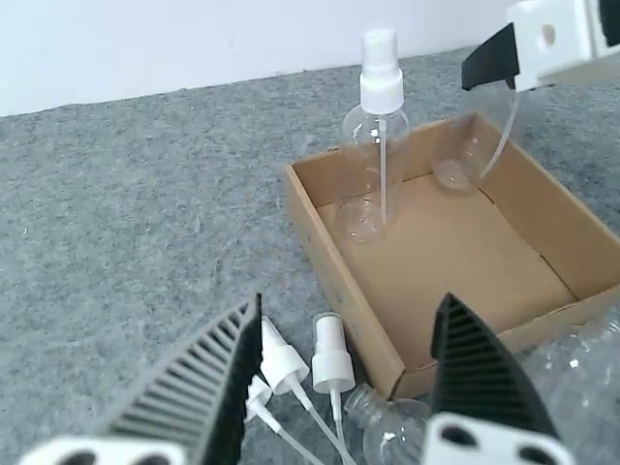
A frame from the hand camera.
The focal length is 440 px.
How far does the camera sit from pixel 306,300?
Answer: around 0.331 metres
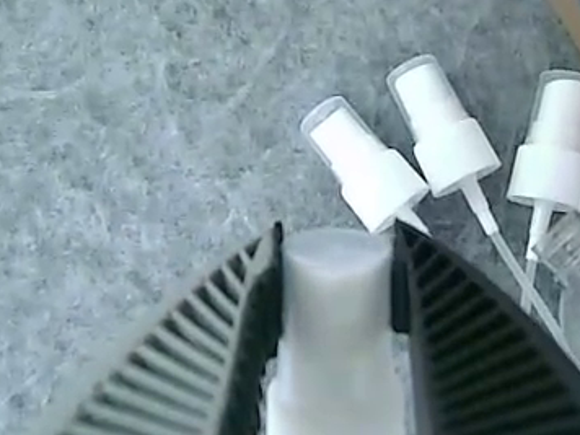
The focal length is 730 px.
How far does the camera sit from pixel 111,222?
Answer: around 0.250 metres
